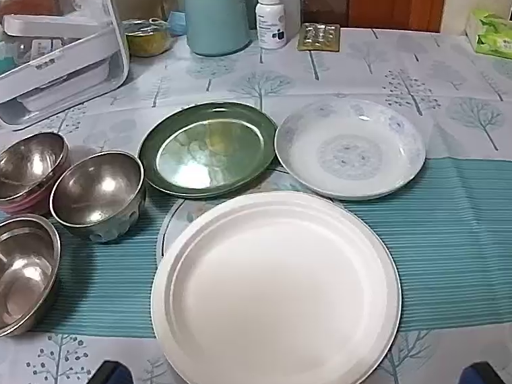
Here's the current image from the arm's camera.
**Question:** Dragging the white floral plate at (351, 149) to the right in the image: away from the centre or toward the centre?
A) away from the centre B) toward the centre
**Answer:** A)

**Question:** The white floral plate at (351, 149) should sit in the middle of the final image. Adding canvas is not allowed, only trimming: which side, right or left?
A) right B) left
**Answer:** B)

